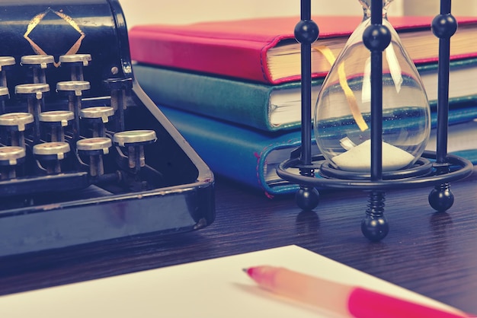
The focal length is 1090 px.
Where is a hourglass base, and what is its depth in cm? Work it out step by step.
Position in the image: (377, 186)
Edge pixels: (281, 177), (472, 171)
Size in pixels = √((472 - 281)² + (177 - 171)²) = 191 px
True size ≈ 9.4 cm
Distance from the camera = focal length × true size / size in pixels = 1090 × 9.4 / 191 = 53.6 cm
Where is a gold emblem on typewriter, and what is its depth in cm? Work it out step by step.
Position in the image: (61, 16)
Edge pixels: (27, 27), (84, 37)
Size in pixels = √((84 - 27)² + (37 - 27)²) = 58 px
True size ≈ 3.2 cm
Distance from the camera = focal length × true size / size in pixels = 1090 × 3.2 / 58 = 60.1 cm
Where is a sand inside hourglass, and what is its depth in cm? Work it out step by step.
Position in the image: (364, 158)
Edge pixels: (332, 159), (414, 157)
Size in pixels = √((414 - 332)² + (159 - 157)²) = 82 px
True size ≈ 4.1 cm
Distance from the camera = focal length × true size / size in pixels = 1090 × 4.1 / 82 = 54.5 cm
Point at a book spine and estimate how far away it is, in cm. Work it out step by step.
Position in the image: (202, 54)
Edge pixels: (130, 43), (266, 63)
Size in pixels = √((266 - 130)² + (63 - 43)²) = 137 px
True size ≈ 8.4 cm
Distance from the camera = focal length × true size / size in pixels = 1090 × 8.4 / 137 = 66.8 cm
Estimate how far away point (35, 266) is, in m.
0.500
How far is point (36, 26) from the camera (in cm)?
60.4
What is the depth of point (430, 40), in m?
0.634
